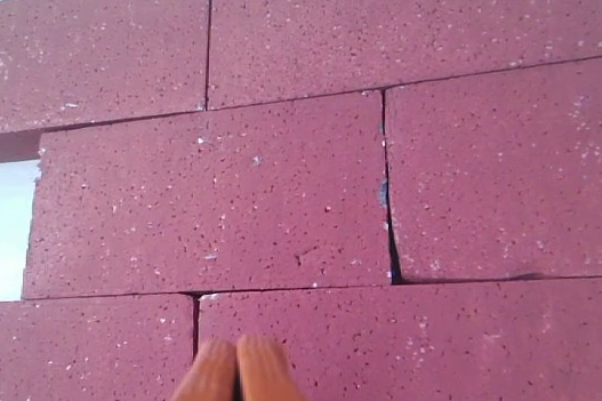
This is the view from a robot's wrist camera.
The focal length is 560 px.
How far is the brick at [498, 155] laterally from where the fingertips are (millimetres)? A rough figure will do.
right: 141 mm
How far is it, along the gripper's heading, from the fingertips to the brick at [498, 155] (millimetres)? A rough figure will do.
around 197 mm
